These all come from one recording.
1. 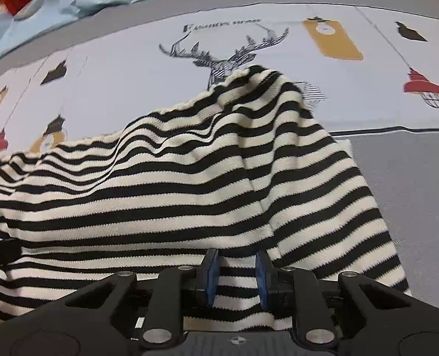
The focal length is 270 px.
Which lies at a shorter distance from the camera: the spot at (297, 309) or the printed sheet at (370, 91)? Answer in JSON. {"value": "spot at (297, 309)"}
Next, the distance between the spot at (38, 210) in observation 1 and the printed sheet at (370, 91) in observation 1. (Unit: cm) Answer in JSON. {"value_cm": 33.5}
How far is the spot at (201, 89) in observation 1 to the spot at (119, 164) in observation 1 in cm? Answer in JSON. {"value_cm": 15.5}
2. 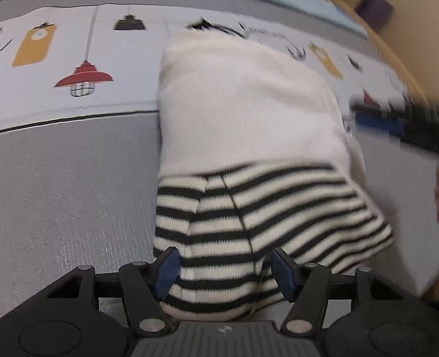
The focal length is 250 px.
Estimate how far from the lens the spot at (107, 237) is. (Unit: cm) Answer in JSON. {"value_cm": 19.9}
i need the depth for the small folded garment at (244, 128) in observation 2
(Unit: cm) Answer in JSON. {"value_cm": 20.3}
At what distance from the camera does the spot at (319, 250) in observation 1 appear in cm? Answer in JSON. {"value_cm": 13.8}
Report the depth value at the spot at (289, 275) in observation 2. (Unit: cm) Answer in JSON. {"value_cm": 9.9}
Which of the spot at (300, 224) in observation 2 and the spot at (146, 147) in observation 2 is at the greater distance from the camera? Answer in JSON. {"value": "spot at (146, 147) in observation 2"}
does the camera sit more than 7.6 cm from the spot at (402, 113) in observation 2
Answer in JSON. {"value": true}
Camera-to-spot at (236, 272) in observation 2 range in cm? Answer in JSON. {"value_cm": 16.8}
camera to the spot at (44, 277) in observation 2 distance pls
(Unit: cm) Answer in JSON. {"value_cm": 16.2}
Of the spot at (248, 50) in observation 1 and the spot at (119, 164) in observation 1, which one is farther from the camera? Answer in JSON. {"value": "spot at (248, 50) in observation 1"}
